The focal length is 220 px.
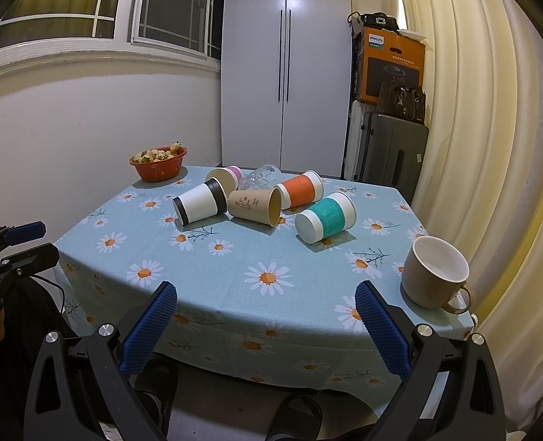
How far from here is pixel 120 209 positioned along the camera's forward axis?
446 mm

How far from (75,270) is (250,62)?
1730mm

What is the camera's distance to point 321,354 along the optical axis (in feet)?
0.824

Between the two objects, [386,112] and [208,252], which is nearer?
[208,252]

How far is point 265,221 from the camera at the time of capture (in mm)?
387

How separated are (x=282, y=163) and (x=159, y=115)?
3.491 ft

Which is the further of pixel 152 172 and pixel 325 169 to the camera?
pixel 325 169

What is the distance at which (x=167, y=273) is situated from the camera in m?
0.292

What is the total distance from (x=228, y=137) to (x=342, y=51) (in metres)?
1.172

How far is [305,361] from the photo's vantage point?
270mm

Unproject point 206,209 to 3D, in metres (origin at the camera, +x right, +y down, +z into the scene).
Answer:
(-0.119, -0.021, 0.399)

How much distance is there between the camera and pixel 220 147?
1.854 m

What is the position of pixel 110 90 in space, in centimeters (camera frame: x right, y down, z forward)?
(-63.9, -52.7, 59.7)

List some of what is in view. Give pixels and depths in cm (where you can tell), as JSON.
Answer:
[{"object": "teal-sleeved cup", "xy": [326, 217], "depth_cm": 34.9}, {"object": "beige mug", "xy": [435, 272]}, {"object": "brown kraft cup", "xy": [255, 207], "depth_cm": 38.5}, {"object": "pink-rimmed cup", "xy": [224, 177]}, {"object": "black-banded white cup", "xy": [199, 206], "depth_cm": 38.9}, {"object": "toppled glass", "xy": [260, 176]}]

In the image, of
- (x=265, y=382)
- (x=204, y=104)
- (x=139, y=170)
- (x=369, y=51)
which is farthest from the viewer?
(x=204, y=104)

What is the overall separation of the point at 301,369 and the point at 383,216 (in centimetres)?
36.2

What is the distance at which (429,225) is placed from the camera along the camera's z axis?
3.420ft

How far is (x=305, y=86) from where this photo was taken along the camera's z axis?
4.721 feet
